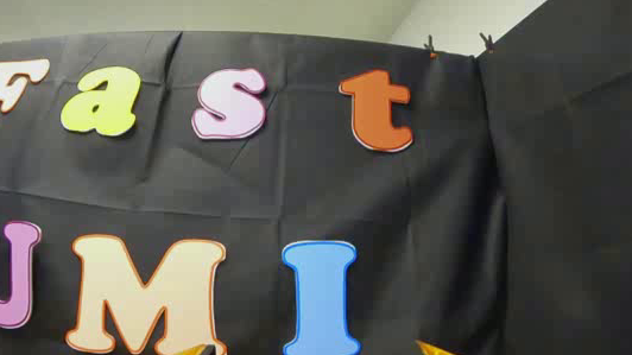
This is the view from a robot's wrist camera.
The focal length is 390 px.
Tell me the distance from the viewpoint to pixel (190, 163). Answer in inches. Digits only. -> 36.8
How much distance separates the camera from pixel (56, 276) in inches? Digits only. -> 28.8
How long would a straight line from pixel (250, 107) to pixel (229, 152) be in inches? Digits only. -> 6.6
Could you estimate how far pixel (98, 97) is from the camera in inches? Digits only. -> 39.3
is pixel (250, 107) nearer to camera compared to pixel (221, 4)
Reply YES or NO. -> YES
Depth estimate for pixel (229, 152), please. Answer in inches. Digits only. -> 37.9
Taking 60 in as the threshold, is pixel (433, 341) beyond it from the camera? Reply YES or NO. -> NO
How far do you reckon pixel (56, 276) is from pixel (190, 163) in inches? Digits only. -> 18.7
